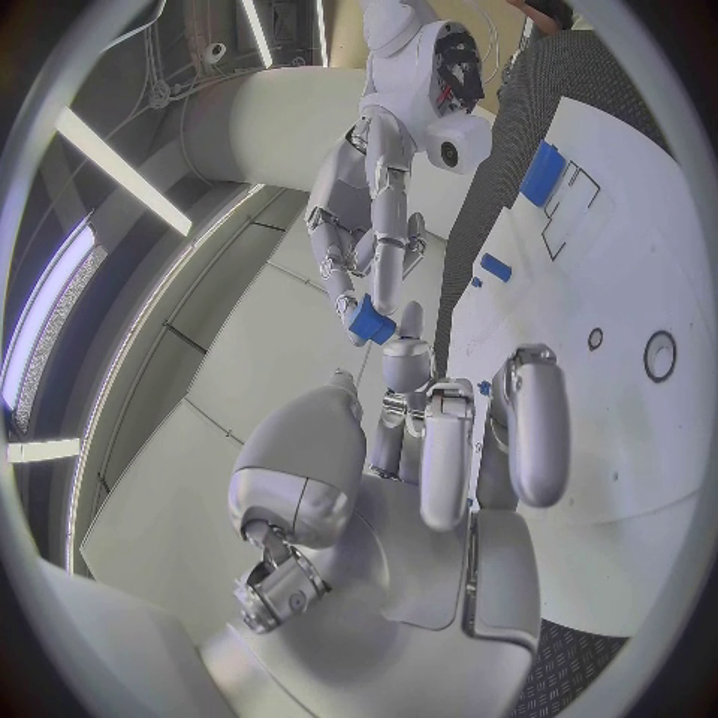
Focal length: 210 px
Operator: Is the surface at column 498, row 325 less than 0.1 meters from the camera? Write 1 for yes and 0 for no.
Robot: 0
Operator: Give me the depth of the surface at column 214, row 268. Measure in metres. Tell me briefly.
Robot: Somewhere near 1.7 meters.
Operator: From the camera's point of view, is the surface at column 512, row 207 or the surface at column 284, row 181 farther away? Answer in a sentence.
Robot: It's the surface at column 284, row 181.
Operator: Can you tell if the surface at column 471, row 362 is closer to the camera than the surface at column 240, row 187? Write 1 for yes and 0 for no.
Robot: 1
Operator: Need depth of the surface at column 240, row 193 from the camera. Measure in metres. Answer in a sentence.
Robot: That's 1.6 meters.
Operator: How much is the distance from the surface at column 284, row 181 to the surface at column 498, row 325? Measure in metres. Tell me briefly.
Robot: Best guess: 1.7 meters.
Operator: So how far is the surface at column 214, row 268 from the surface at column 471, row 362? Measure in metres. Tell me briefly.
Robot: Roughly 2.3 meters.
